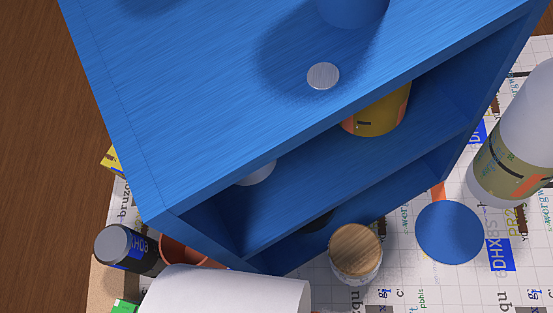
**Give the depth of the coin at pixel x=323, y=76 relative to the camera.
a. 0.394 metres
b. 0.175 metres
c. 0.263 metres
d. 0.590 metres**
c.

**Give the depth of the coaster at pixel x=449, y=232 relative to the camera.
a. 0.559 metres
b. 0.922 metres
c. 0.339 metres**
a.

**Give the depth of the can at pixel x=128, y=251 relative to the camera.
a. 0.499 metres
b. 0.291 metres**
a.

